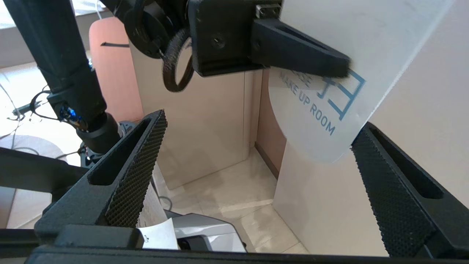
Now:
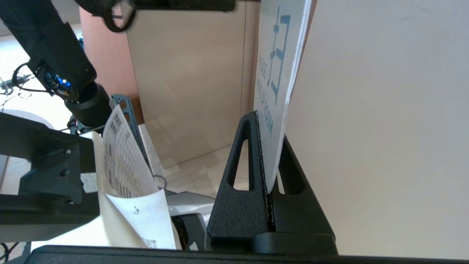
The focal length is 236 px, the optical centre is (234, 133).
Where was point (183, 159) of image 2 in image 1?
[188, 180]
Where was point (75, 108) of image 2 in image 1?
[85, 136]
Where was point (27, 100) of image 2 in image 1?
[38, 125]
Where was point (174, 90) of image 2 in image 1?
[179, 114]
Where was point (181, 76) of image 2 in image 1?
[185, 100]
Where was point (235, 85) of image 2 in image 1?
[237, 107]
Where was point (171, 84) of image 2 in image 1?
[176, 109]
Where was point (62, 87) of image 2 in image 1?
[74, 118]
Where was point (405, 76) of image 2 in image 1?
[394, 102]
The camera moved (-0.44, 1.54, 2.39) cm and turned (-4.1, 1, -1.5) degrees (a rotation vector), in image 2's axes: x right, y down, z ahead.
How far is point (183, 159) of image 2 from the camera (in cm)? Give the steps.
Same point in image 1: (188, 180)
Lens distortion: small
With the camera's turn undone = (188, 180) rotated by (4.1, -1, 1.5) degrees = (183, 162)
Shift in y = 162 - 159 = 3 px, too small to triangulate
Estimated depth: about 107.3 cm
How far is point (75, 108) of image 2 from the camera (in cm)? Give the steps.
Same point in image 1: (85, 136)
Lens distortion: small
With the camera's turn undone = (85, 136) rotated by (4.1, -1, 1.5) degrees = (79, 115)
Shift in y = 115 - 108 = 7 px, too small to triangulate
Estimated depth: about 46.4 cm
